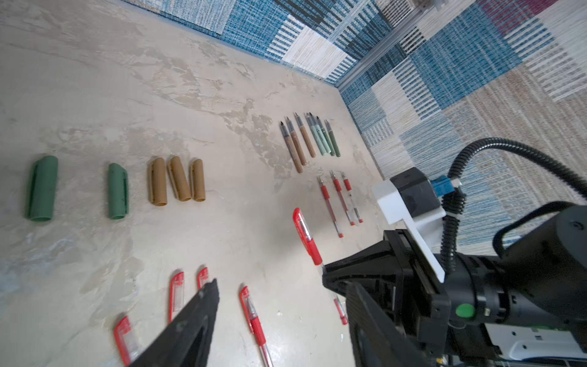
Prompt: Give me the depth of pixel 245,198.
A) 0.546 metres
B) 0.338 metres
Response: B

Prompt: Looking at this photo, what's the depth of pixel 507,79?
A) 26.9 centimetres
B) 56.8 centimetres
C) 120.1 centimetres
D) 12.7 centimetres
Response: B

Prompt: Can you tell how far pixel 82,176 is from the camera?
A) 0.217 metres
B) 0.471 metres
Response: A

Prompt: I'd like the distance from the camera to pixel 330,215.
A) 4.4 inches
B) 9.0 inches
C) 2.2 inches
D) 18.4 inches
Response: D

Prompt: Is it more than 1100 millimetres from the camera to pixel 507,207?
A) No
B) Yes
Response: A

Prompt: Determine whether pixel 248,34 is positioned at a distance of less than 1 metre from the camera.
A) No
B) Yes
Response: B

